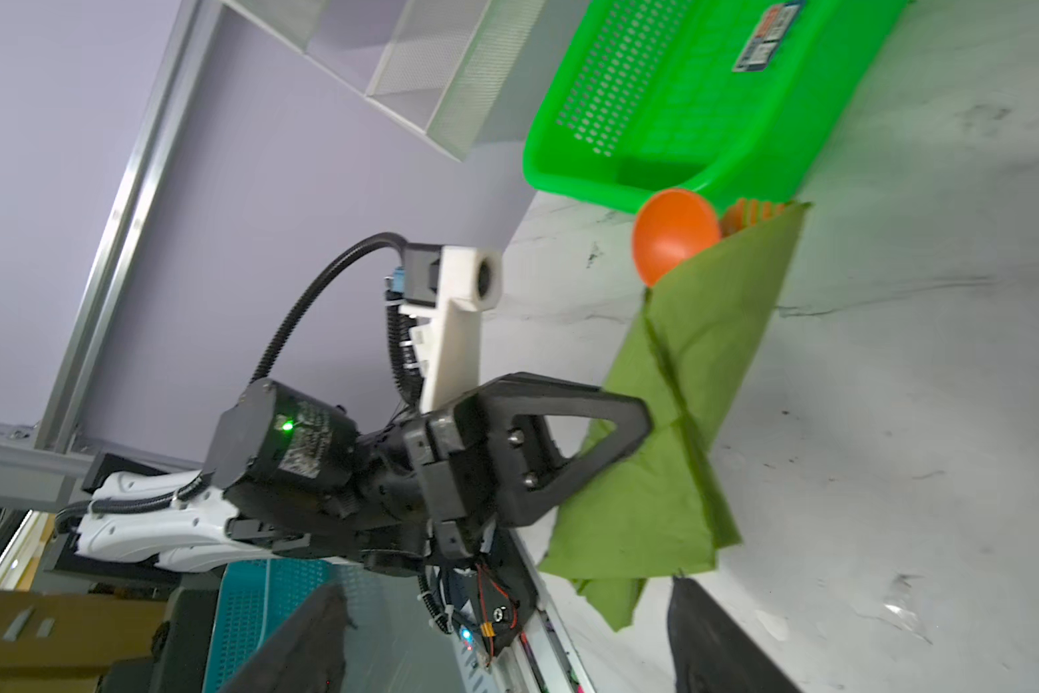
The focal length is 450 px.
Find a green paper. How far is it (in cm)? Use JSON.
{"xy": [647, 521], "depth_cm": 20.1}
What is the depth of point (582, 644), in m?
0.329
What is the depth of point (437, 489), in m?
0.209
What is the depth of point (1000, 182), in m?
0.225
